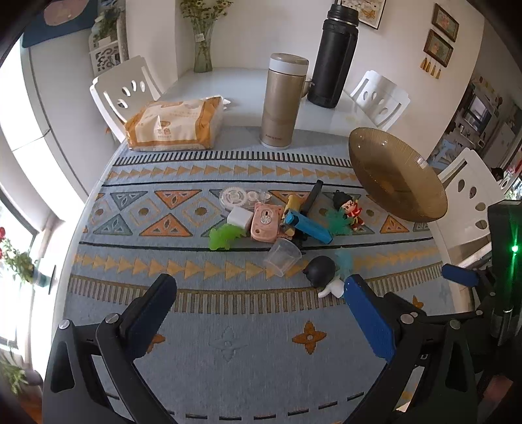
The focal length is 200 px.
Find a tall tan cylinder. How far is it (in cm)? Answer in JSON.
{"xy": [287, 69], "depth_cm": 26.2}
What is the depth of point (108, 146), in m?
0.86
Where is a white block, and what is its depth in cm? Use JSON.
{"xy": [240, 217], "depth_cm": 27.0}
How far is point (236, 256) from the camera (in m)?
0.27
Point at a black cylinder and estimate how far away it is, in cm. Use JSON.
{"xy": [332, 83], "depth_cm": 50.4}
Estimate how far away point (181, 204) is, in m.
0.30
